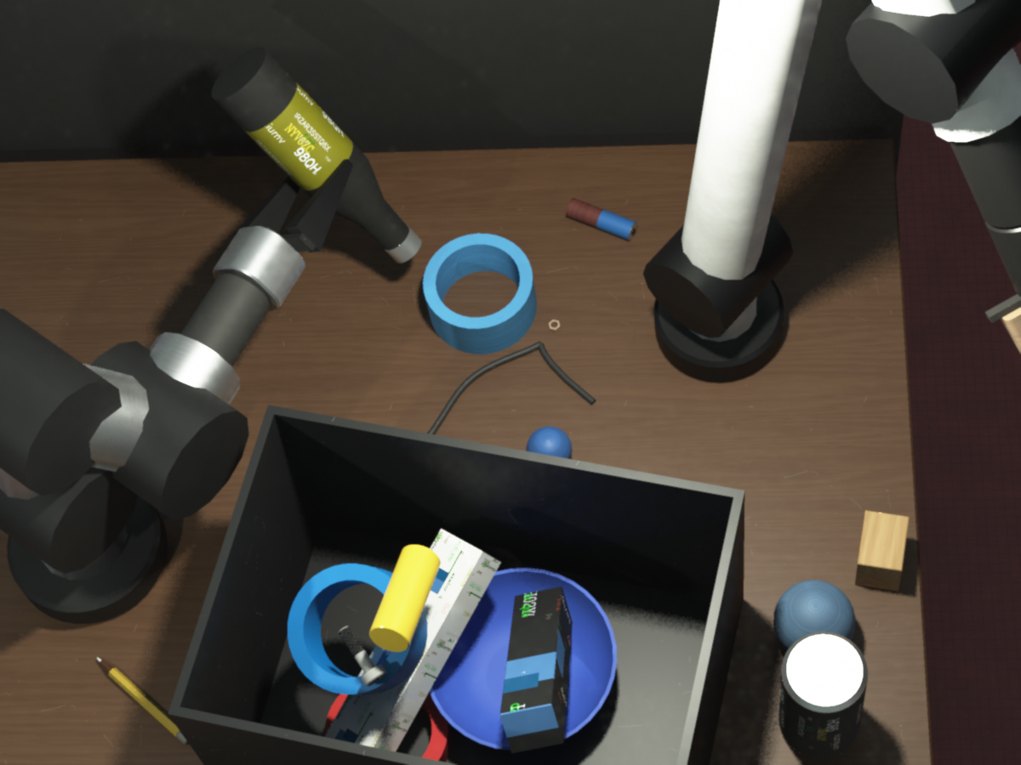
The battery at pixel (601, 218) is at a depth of two hundred centimetres.
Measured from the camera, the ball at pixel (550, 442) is one hundred eighty-seven centimetres away.
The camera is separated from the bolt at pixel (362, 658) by one hundred sixty-seven centimetres.
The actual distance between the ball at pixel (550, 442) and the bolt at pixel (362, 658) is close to thirty centimetres.
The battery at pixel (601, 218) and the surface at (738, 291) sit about twenty-two centimetres from each other.
